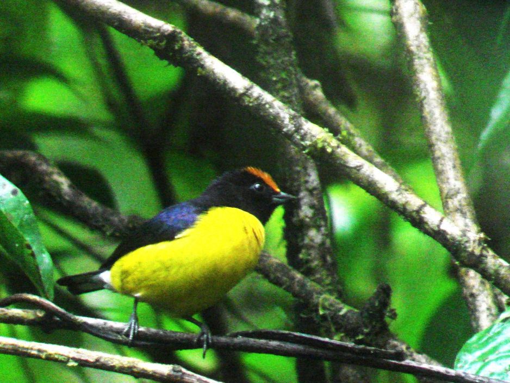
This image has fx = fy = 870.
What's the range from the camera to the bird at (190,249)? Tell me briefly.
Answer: The estimated depth of the bird at (190,249) from the camera is 33.8 centimetres.
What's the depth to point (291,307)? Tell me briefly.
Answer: Measured from the camera, point (291,307) is 40.1 centimetres away.
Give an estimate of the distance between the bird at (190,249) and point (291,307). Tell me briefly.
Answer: From the bird at (190,249) to point (291,307) it is 8.2 centimetres.
